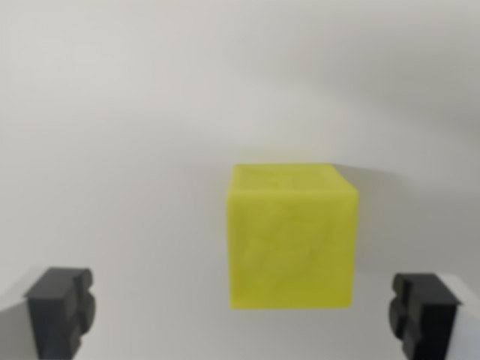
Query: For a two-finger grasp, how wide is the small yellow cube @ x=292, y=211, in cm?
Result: About 5.4 cm
